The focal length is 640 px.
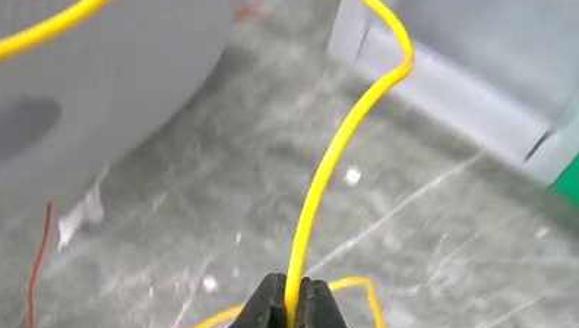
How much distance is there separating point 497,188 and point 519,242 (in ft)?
0.095

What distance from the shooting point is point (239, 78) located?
34.4cm

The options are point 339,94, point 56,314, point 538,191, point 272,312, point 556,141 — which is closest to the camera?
point 272,312

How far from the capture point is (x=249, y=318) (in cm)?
11.7

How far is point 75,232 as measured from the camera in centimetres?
35.6

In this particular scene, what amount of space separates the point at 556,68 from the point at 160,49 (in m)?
0.194

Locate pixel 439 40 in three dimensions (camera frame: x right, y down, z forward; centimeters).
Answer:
(7.6, -6.2, 32.2)

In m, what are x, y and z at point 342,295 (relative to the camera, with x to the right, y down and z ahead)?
(0.028, 0.068, 0.323)

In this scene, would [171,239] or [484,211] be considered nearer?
[484,211]

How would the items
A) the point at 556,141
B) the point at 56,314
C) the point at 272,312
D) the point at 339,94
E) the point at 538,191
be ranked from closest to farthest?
the point at 272,312
the point at 556,141
the point at 538,191
the point at 339,94
the point at 56,314

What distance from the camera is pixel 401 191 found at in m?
0.321

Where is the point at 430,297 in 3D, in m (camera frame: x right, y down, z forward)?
(0.071, 0.068, 0.314)

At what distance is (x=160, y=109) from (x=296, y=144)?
3.33 inches

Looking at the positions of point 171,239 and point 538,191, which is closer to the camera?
point 538,191

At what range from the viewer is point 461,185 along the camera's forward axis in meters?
0.316

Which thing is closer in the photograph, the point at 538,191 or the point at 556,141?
the point at 556,141

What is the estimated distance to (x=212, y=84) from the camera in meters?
0.347

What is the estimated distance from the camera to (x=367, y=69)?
29.5 cm

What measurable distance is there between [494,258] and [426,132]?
7.2 cm

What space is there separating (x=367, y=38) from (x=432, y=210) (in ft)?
0.303

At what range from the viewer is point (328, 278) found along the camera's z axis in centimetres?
32.5

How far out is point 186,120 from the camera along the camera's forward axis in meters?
0.348

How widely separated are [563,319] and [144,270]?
21.9 cm
